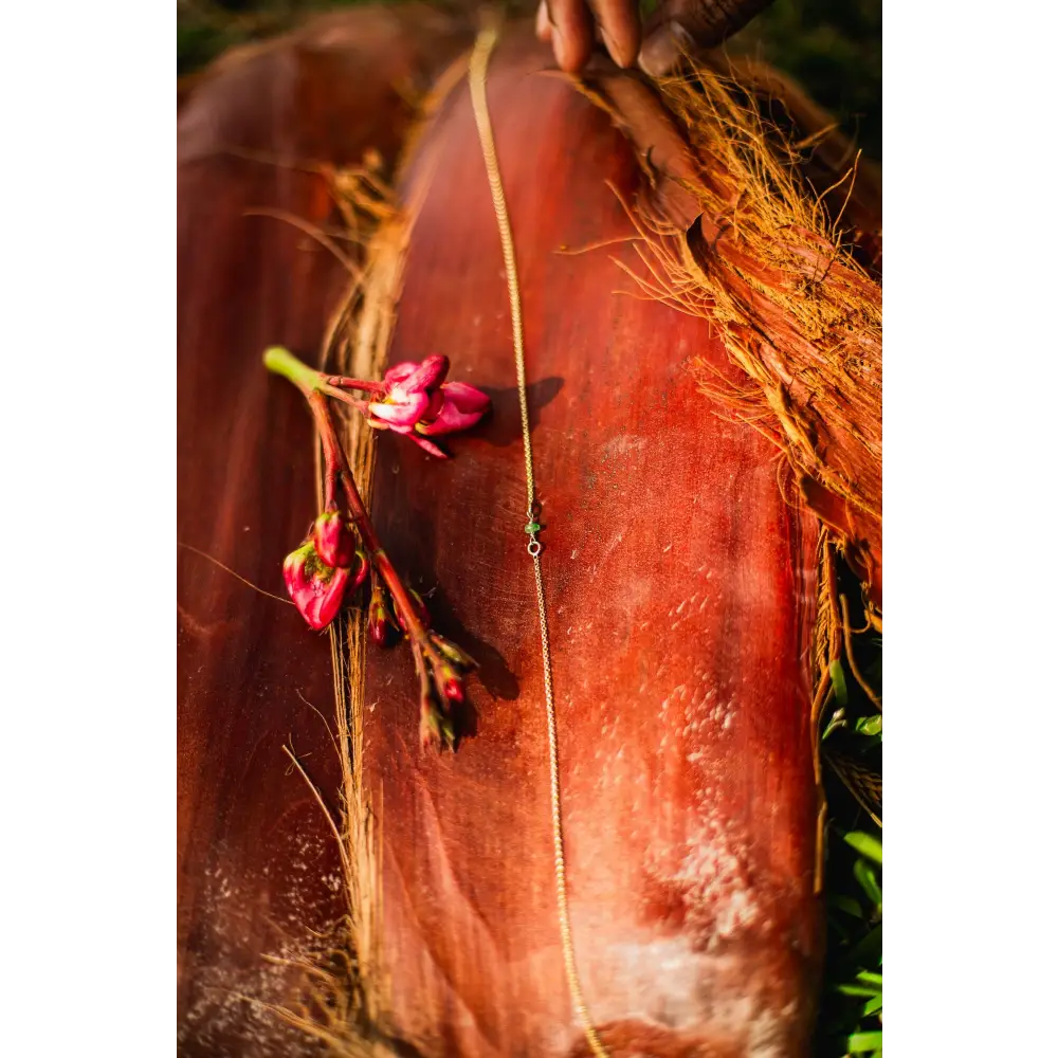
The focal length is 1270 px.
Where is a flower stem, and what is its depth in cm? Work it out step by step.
Pixel: (363, 517)
Endpoints: (283, 371), (431, 657)
Size in the image = √((431 - 283)² + (657 - 371)²) = 322 px
Actual size ≈ 9.1 cm
Depth = focal length · actual size / size in the image = 1270 · 9.1 / 322 = 35.9 cm
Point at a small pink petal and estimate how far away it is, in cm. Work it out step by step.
Pixel: (454, 415)
Endpoints: (419, 432), (488, 399)
Size in the image = √((488 - 419)² + (432 - 399)²) = 76 px
Actual size ≈ 2.2 cm
Depth = focal length · actual size / size in the image = 1270 · 2.2 / 76 = 36.8 cm
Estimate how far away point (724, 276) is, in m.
0.363
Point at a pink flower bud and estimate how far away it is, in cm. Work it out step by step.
Pixel: (314, 585)
Endpoints: (298, 548), (330, 622)
Size in the image = √((330 - 298)² + (622 - 548)²) = 81 px
Actual size ≈ 2.2 cm
Depth = focal length · actual size / size in the image = 1270 · 2.2 / 81 = 34.5 cm
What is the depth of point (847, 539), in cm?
34.0
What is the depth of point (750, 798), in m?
0.332
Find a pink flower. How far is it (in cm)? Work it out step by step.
Pixel: (425, 403)
Endpoints: (368, 404), (489, 404)
Size in the image = 489 - 368 = 121 px
Actual size ≈ 3.4 cm
Depth = focal length · actual size / size in the image = 1270 · 3.4 / 121 = 35.7 cm
